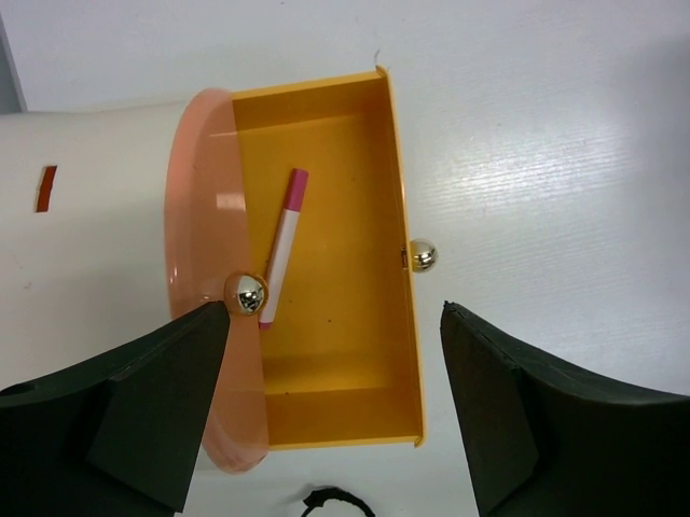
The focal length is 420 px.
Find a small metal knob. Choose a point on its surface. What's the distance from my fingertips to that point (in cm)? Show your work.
Where the fingertips would meet: pixel (329, 311), depth ~ 14.9 cm
Small metal knob: pixel (423, 250), depth ~ 27.0 cm
Forward = object depth - fingertip depth = 27.0 - 14.9 = 12.1 cm
Right of the fingertips ~ 5.4 cm
Down from the fingertips ~ -2.4 cm
Distance = sqrt(forward**2 + right**2 + down**2) = sqrt(12.1**2 + 5.4**2 + (-2.4)**2) = 13.5 cm
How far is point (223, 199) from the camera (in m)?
0.21
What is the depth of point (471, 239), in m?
0.41
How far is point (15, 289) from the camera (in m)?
0.17
